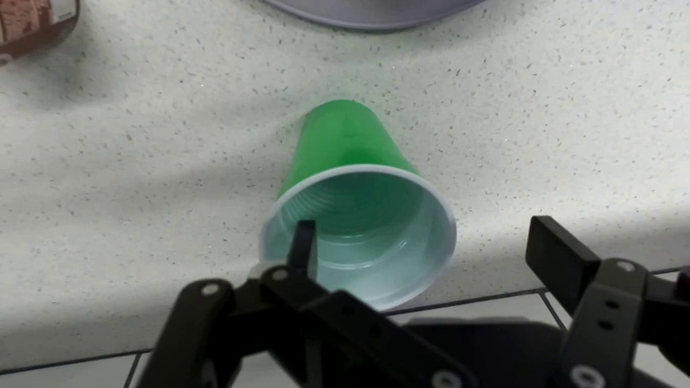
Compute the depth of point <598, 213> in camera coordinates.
Looks like 34.3 cm.
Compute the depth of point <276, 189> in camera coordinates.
Looks like 30.2 cm.
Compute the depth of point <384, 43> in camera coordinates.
Looks like 24.8 cm.
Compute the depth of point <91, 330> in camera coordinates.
Looks like 37.3 cm.
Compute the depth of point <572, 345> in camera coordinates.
Looks like 7.6 cm.
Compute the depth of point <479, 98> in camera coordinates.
Looks like 27.4 cm.
